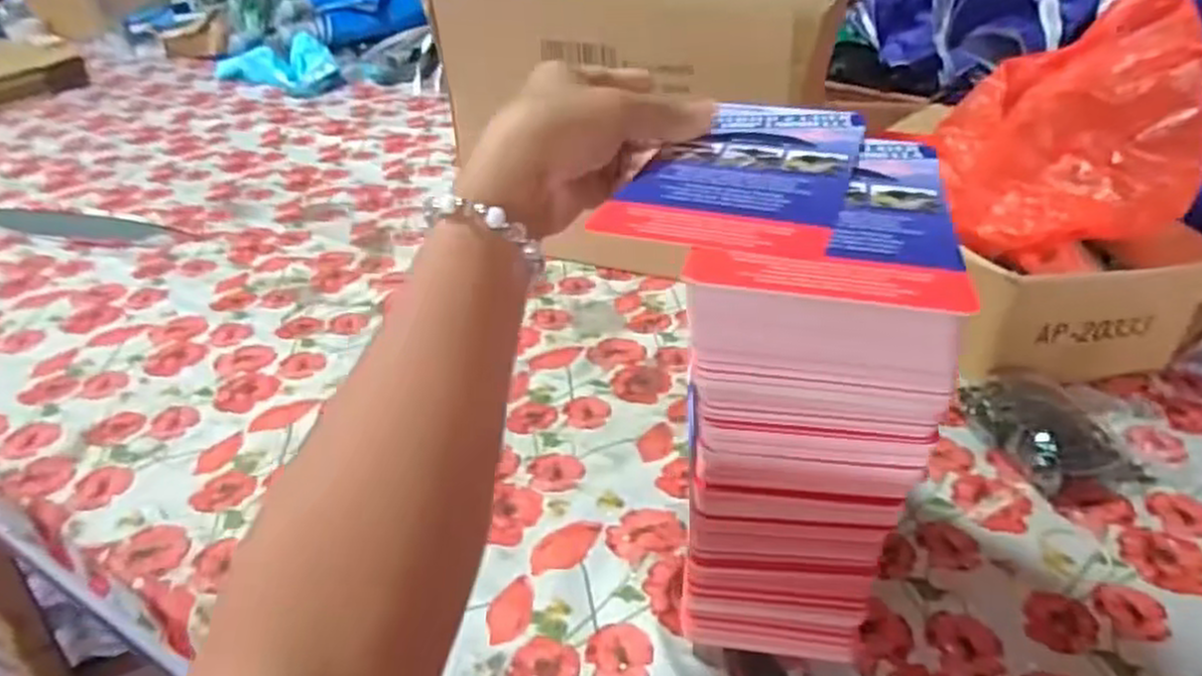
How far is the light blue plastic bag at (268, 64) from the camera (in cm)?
145.8
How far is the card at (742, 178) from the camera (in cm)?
33.8
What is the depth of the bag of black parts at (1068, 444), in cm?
54.6
